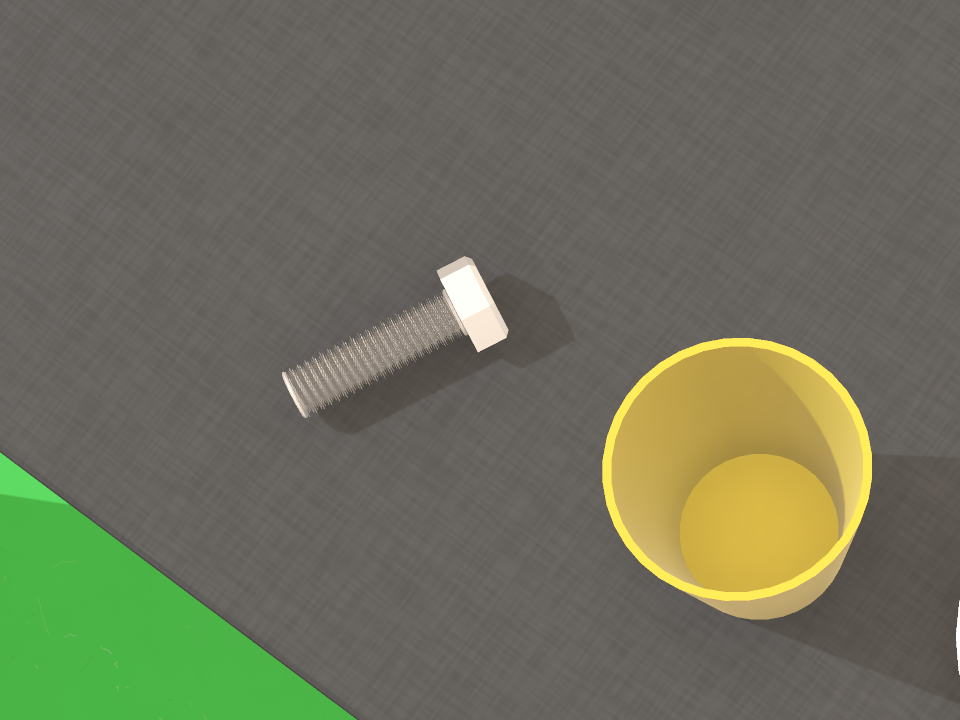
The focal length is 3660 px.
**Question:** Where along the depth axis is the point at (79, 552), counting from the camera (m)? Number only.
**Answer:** 2.04

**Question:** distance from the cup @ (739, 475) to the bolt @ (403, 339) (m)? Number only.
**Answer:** 0.13

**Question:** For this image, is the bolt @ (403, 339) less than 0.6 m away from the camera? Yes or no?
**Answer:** no

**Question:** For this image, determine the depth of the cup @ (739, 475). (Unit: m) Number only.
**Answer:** 1.34

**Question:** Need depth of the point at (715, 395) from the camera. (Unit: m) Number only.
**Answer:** 1.29

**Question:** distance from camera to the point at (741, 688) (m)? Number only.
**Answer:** 1.33

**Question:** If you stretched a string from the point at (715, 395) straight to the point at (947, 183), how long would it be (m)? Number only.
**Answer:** 0.14

